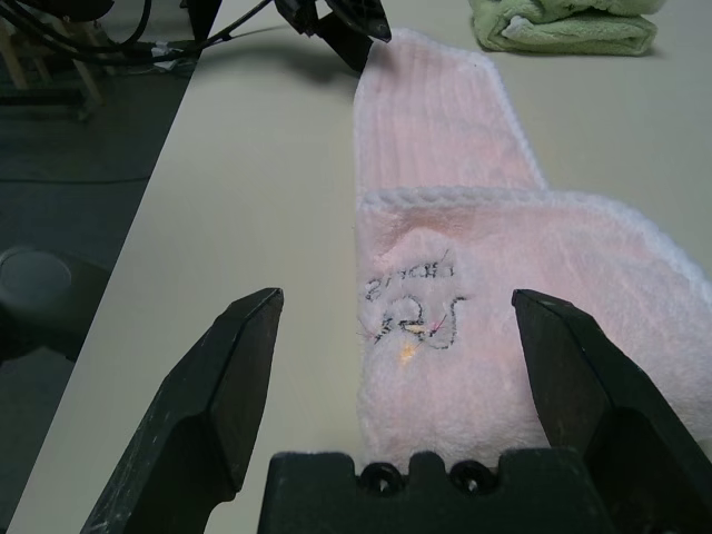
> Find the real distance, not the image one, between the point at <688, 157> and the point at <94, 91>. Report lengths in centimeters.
233.1cm.
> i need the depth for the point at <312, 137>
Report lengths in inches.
12.5in.
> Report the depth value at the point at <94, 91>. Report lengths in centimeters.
200.2cm.
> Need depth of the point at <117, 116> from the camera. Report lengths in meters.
1.933m.
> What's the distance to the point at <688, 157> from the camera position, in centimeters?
29.2cm.
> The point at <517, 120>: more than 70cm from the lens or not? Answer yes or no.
No.
